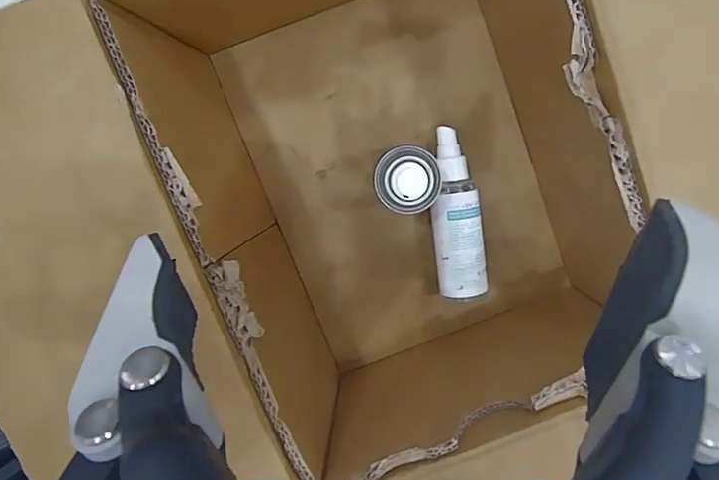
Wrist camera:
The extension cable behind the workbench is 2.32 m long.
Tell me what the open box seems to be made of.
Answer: The box seems to be made of brown cardboard.
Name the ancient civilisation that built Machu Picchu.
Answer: The Inca
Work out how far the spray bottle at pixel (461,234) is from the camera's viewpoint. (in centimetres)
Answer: about 36.3 centimetres
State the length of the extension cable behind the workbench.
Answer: The extension cable behind the workbench is 2.32 m long.
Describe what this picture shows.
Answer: Two gripper fingers are positioned over an open box with torn edges, which holds a white-labelled bottle lying on its side next to a round, can-like object seen from above.
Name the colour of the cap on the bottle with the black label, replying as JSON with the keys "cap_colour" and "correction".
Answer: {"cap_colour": "white", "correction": "The bottle's label is mostly white, not black."}
